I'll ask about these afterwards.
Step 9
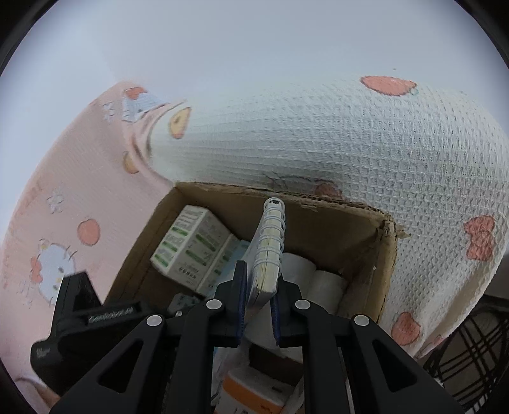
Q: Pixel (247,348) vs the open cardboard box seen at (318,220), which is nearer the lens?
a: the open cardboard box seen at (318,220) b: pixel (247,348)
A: a
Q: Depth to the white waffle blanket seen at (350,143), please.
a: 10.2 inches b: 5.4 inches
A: b
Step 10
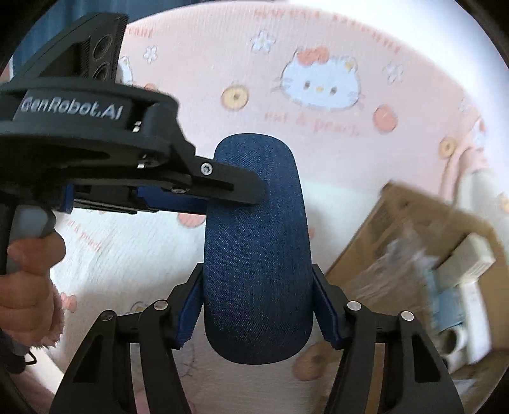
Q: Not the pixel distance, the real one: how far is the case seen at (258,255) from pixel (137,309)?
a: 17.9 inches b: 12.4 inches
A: b
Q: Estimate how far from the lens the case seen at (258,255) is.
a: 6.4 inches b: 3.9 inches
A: b
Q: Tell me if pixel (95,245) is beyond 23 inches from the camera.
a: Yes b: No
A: b
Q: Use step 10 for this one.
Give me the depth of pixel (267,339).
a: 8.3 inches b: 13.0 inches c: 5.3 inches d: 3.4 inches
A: d
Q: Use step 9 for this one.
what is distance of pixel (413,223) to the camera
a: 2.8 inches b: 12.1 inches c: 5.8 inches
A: c
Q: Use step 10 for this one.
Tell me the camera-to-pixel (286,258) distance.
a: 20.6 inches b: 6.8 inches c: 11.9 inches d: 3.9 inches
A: d
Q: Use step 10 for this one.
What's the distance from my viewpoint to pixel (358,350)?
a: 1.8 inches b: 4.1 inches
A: a
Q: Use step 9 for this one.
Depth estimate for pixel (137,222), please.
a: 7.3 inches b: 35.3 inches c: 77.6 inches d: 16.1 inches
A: d
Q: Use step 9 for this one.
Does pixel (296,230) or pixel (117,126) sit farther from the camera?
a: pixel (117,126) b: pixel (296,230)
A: a
